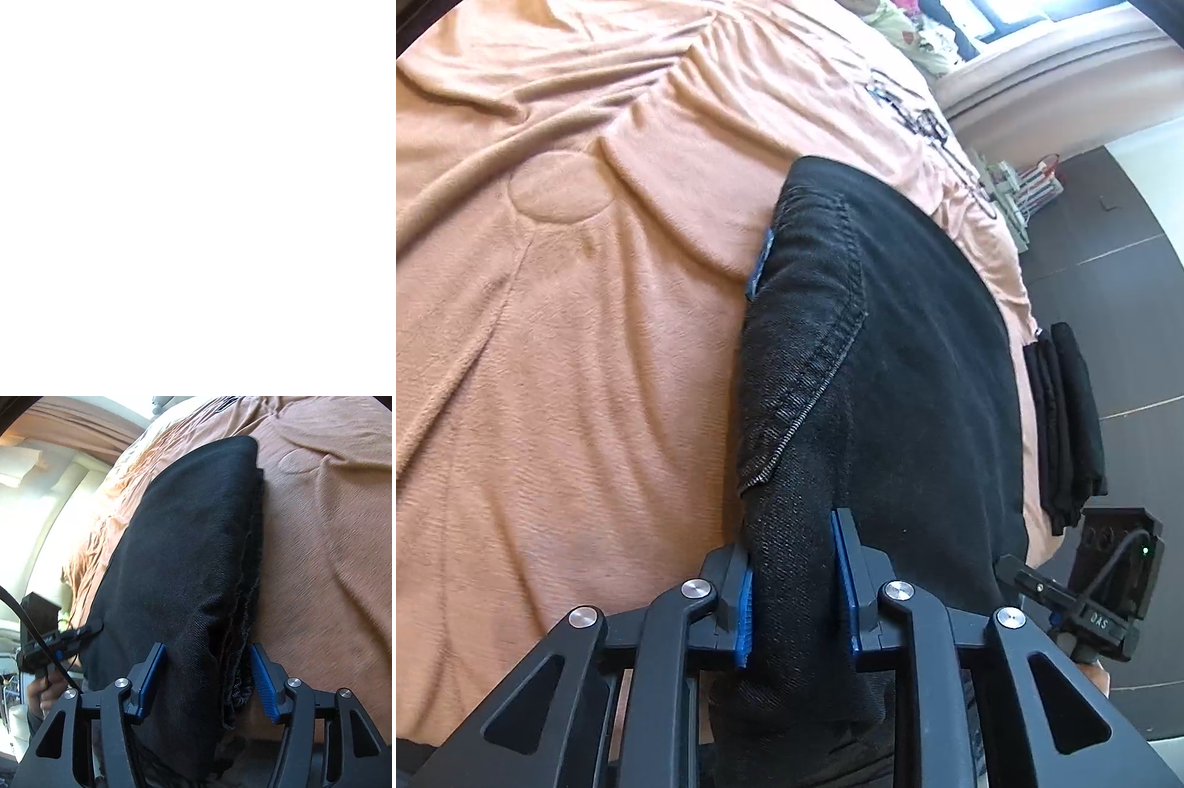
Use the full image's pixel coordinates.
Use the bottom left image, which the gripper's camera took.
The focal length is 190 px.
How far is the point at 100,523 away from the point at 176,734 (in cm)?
101.2

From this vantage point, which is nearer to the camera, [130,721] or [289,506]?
[130,721]

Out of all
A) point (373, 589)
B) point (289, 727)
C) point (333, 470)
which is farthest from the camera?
point (333, 470)

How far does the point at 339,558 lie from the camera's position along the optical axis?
103 millimetres

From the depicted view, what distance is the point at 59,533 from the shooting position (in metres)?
1.049

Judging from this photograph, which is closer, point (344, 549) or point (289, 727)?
point (289, 727)

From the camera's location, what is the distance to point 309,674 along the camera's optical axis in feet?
0.319

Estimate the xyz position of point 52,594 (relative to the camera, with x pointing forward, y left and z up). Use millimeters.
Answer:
(929, 869, -1)

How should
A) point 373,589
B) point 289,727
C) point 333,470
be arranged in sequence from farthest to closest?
point 333,470, point 373,589, point 289,727

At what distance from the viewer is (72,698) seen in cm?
6.0

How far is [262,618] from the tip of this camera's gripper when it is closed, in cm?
4.7

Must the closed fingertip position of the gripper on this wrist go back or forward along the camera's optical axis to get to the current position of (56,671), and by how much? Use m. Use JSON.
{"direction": "forward", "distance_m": 0.038}

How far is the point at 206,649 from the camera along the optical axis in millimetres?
94

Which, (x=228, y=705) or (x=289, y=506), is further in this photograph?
(x=289, y=506)

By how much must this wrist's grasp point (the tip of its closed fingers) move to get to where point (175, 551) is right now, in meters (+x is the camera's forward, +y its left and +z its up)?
(0.008, 0.023, 0.071)

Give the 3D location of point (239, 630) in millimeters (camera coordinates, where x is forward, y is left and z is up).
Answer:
(112, -26, -23)

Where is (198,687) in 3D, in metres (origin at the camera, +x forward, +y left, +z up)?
(0.090, -0.001, -0.049)

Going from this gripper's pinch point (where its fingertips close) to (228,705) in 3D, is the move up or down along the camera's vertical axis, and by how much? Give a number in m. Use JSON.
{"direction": "down", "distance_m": 0.025}

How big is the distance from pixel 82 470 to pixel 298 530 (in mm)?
1890

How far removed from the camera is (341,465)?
0.345 feet

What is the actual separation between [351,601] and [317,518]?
70 mm

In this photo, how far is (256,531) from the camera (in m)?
0.136

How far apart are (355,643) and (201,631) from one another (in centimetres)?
9.2

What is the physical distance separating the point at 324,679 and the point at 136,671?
0.108 metres

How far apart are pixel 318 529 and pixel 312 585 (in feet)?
0.149

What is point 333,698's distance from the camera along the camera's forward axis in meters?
0.057

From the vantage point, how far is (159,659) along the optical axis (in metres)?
0.099
